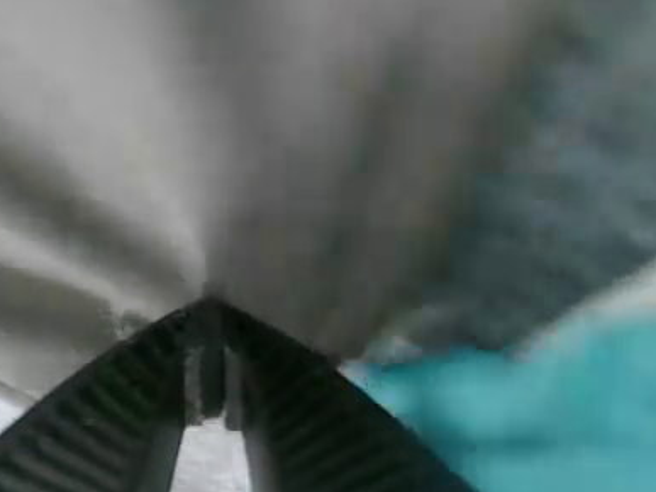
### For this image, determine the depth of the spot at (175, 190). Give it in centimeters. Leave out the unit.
11.4

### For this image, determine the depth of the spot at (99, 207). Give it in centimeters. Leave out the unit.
12.0

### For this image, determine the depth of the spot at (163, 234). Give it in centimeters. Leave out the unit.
12.1

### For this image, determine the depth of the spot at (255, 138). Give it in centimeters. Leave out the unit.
10.4

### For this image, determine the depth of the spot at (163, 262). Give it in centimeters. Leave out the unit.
12.5

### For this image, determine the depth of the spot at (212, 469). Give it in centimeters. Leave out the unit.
18.7

